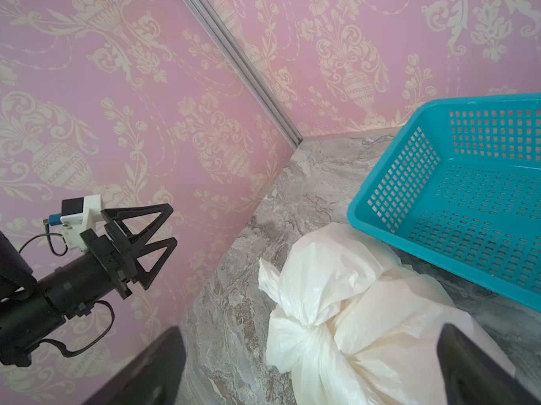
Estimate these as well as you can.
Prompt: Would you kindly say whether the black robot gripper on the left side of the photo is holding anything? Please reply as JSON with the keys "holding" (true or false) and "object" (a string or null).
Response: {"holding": false, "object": null}

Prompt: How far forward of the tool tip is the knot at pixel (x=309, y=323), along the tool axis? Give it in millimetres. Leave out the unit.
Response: 130

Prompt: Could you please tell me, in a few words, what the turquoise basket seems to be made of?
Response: Molded plastic

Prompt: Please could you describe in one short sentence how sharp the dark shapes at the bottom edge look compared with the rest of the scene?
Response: The dark shapes at the bottom edge are blurry, while the rest of the scene is fairly clear.

